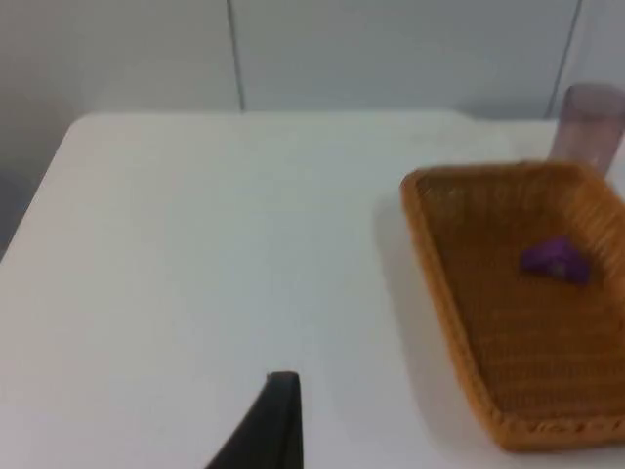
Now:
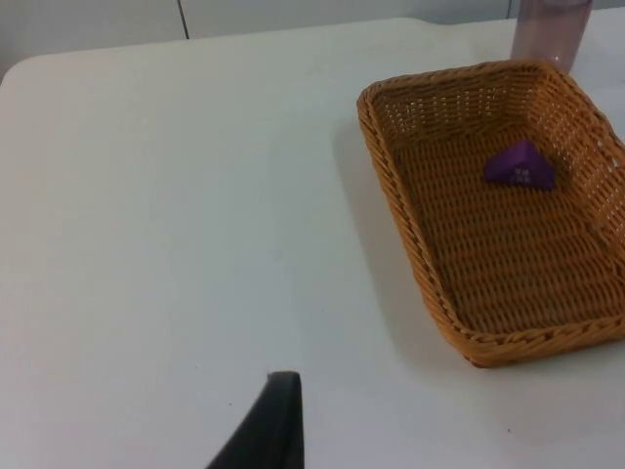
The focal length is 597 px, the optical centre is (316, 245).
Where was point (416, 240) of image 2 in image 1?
[453, 319]
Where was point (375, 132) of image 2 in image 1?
[416, 213]
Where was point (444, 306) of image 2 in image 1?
[479, 387]
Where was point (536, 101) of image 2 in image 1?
[574, 200]
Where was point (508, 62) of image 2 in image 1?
[547, 162]
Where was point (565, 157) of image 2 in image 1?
[601, 256]
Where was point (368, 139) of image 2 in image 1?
[411, 219]
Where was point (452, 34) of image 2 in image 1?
[494, 130]
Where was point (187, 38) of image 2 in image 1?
[242, 110]
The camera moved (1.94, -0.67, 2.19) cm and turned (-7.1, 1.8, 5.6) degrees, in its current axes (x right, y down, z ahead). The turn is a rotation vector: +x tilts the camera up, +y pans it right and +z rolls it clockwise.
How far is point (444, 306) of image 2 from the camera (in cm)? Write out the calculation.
Same point in image 1: (479, 387)
Lens distortion: small
Without the rotation = (479, 387) rotated by (7.1, -1.8, -5.6) degrees = (465, 295)
Shift in x = 465 - 444 = 21 px
Pixels from centre = 465 - 316 = 149 px
Depth = (focal length × move right - pixels from centre × move ahead) / shift = (597 × 1.94 - 149 × 2.19) / 21 = (1158.18 - 326.31) / 21 = 831.87 / 21 = 39.6 cm
